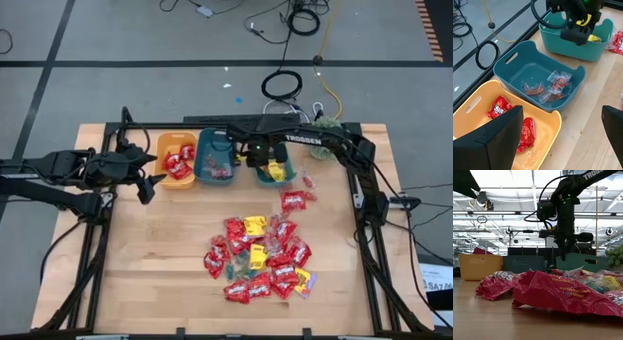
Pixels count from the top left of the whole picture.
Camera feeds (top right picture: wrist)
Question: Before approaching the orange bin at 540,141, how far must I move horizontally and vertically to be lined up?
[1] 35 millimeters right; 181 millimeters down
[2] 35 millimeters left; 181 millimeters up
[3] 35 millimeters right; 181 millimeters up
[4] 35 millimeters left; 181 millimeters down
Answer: 4

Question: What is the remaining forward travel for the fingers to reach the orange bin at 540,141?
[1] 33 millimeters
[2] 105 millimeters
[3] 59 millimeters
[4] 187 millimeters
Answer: 4

